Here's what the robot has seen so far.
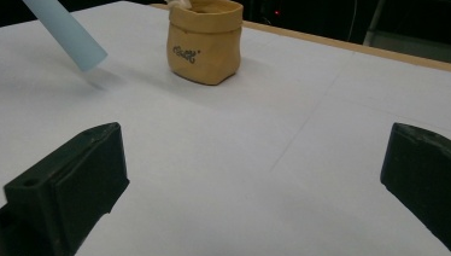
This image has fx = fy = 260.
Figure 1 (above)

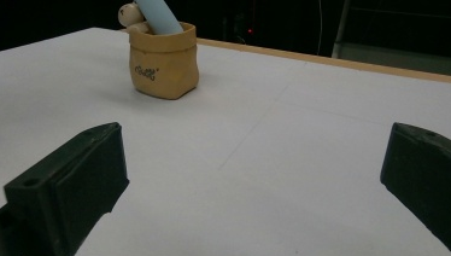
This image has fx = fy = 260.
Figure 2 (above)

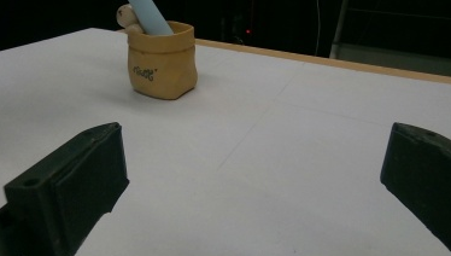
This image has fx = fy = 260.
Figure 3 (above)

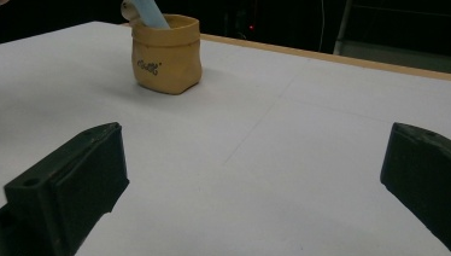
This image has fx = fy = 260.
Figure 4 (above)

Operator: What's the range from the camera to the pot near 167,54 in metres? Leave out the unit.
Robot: 0.285
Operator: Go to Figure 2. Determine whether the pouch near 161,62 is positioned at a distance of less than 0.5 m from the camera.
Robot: Yes.
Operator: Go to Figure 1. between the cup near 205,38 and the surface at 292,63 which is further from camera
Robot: surface at 292,63
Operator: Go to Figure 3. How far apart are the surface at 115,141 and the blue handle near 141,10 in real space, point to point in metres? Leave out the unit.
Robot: 0.241
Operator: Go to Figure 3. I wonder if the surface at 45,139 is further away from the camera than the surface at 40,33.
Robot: No.
